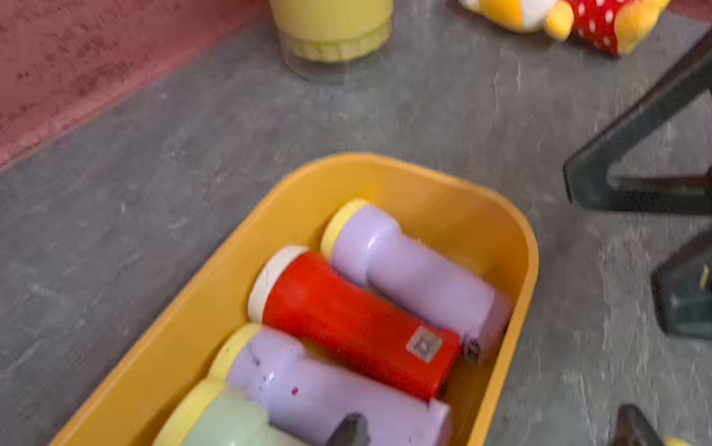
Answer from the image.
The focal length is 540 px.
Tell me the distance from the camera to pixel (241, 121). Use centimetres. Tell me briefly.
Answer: Pixel (241, 121) lies at roughly 49.6 cm from the camera.
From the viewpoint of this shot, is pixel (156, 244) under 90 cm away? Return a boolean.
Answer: True
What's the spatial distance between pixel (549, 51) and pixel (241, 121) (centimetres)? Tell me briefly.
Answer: The distance separating pixel (549, 51) and pixel (241, 121) is roughly 29.8 cm.
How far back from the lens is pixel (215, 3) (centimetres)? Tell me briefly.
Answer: Along the camera's viewing axis, pixel (215, 3) is 59.0 cm out.
